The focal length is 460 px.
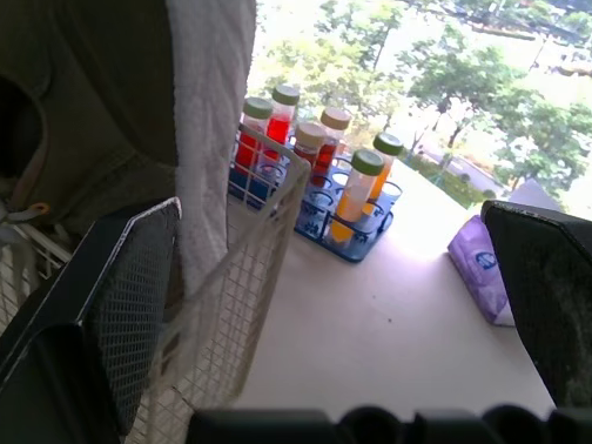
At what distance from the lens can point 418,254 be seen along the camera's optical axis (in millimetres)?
563

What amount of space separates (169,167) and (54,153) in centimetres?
4.3

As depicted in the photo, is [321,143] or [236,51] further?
[321,143]

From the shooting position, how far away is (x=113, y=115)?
6.54 inches

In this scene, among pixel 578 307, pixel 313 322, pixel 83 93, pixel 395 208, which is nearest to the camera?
pixel 578 307

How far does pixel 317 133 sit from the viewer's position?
1.638 ft

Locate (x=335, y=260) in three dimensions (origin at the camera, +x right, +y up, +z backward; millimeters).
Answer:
(45, -42, -522)

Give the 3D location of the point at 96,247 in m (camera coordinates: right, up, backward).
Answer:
(-0.031, -0.004, -0.072)

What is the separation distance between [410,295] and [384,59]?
55.5 cm

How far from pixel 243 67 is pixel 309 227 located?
1.196 ft

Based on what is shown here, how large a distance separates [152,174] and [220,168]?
0.030 metres

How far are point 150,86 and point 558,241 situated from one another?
141mm

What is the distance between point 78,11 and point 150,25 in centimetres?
2.3

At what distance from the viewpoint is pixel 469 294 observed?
1.721ft

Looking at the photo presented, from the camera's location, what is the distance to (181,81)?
165 mm

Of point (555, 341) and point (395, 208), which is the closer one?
point (555, 341)

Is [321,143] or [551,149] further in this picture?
[551,149]

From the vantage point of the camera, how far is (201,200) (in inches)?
7.67

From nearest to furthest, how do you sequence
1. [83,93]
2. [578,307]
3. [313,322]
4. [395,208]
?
1. [578,307]
2. [83,93]
3. [313,322]
4. [395,208]

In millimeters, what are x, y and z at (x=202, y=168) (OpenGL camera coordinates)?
(-38, 22, -188)

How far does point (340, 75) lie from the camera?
965 millimetres

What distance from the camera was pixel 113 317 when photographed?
0.067 metres

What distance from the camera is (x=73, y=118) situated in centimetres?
16.4
